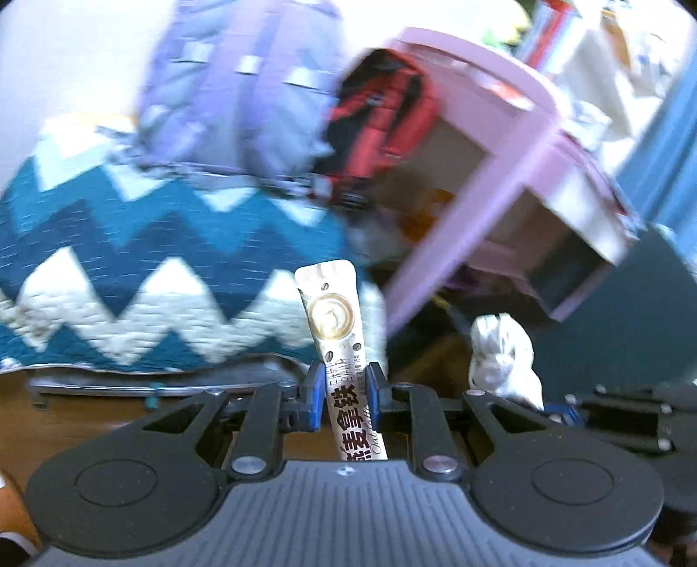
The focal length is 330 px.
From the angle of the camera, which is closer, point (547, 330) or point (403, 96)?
point (547, 330)

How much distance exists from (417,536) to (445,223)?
1.688 ft

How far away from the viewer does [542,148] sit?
0.370 meters

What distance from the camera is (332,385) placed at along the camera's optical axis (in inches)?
5.95

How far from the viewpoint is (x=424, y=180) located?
38.58 inches

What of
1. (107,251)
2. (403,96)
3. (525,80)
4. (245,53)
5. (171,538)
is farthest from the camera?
(403,96)

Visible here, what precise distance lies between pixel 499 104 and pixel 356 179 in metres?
0.295

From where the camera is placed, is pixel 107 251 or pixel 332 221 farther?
pixel 332 221

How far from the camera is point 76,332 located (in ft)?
0.978

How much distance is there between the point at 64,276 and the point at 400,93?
0.618m

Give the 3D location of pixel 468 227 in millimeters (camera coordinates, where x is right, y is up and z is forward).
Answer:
(191, 96, 474)

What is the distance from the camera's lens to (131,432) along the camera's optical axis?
0.062 meters

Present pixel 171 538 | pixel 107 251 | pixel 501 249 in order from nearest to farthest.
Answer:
pixel 171 538 < pixel 107 251 < pixel 501 249

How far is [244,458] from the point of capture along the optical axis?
0.060 m

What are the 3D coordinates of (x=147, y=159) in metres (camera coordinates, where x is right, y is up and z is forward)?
(-0.325, 0.215, 0.438)

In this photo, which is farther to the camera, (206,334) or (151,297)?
(206,334)

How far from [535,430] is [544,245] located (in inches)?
65.92

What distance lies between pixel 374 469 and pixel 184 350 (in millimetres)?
420

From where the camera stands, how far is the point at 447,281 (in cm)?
81.3

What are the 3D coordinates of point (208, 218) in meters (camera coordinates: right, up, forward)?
(-0.202, 0.107, 0.448)

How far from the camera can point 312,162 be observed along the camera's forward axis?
1.904ft

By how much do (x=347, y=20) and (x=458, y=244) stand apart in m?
0.575

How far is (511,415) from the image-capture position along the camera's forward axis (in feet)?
0.258
